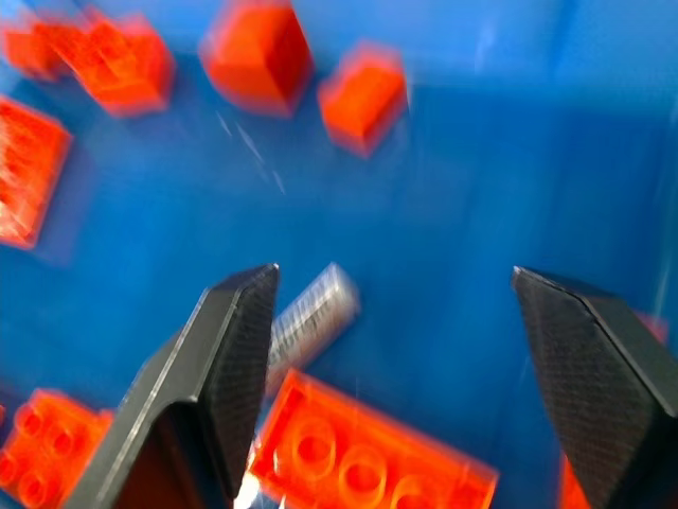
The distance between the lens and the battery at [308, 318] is 13 cm.
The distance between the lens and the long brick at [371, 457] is 10 cm.
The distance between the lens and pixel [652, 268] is 12 cm.
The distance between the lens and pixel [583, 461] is 7 cm.
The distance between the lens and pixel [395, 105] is 16 cm.
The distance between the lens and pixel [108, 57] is 19 cm.
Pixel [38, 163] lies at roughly 20 cm from the camera.
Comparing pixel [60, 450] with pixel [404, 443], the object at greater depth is pixel [60, 450].
